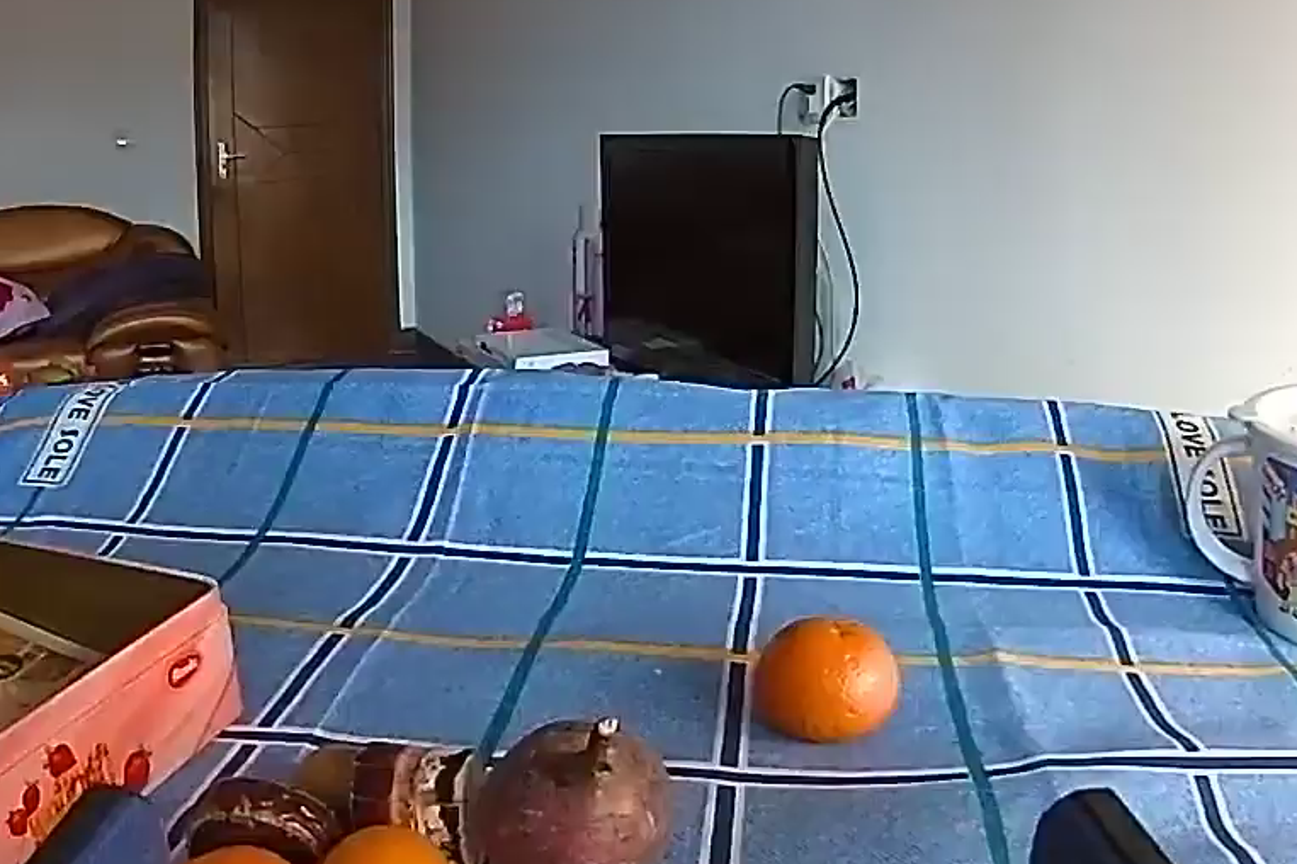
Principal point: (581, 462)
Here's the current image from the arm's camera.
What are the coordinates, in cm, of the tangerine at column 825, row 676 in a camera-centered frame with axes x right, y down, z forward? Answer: 7.2, 5.8, 32.3
